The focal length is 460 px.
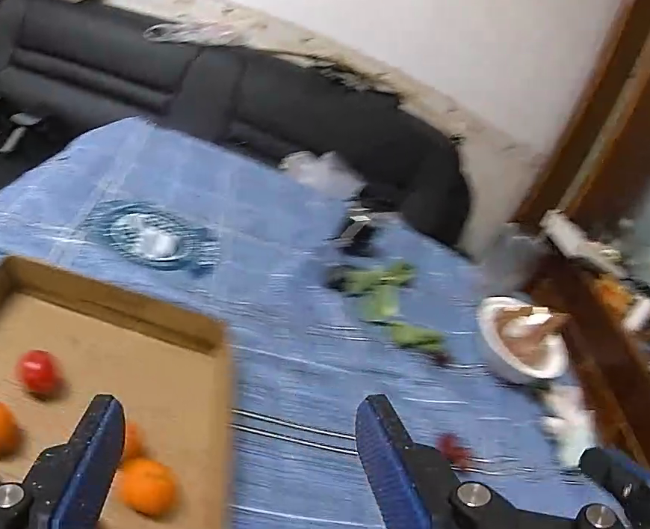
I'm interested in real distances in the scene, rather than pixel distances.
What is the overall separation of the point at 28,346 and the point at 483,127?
1.751 m

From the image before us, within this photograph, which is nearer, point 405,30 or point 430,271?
point 430,271

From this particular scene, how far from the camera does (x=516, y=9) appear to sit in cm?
147.4

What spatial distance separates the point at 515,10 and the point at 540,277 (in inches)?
40.23

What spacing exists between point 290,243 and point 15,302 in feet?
1.244

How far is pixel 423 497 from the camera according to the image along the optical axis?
0.081 meters

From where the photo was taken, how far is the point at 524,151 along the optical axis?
1738mm

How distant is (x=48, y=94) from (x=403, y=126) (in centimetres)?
117.9

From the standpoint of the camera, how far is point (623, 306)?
962 mm

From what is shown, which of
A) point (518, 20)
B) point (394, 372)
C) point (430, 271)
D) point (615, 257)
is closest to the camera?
point (394, 372)

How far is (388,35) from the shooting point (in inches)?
60.08

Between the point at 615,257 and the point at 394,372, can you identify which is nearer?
the point at 394,372

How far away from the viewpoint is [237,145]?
4.551ft

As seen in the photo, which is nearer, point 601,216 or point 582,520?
point 582,520

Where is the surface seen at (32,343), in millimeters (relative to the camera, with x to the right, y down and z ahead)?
(-224, 61, 301)

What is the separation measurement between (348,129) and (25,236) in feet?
3.961

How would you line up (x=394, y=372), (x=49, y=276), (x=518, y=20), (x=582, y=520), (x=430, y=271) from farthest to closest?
(x=518, y=20)
(x=430, y=271)
(x=394, y=372)
(x=49, y=276)
(x=582, y=520)

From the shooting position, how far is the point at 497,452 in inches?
18.49

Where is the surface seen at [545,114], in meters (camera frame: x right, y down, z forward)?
(0.927, -0.609, 1.674)

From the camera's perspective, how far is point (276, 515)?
0.296m

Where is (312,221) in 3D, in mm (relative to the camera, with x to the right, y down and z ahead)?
(-19, -67, 723)

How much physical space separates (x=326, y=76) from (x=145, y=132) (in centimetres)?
93.3

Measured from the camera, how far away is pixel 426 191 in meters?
1.519
